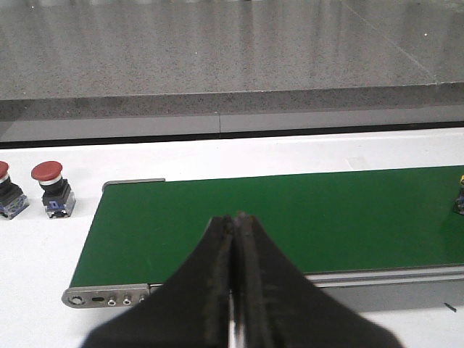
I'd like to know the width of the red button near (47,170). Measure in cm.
Width-wise, the red button near (47,170) comes in at 3.8 cm.

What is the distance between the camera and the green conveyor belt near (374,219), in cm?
The camera is separated from the green conveyor belt near (374,219) by 39.7 cm.

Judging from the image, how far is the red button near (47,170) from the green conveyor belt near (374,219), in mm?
In the real scene, the red button near (47,170) and the green conveyor belt near (374,219) are separated by 413 mm, point to point.

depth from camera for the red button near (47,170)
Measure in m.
Relative to the camera, the red button near (47,170) sits at a depth of 0.473 m.

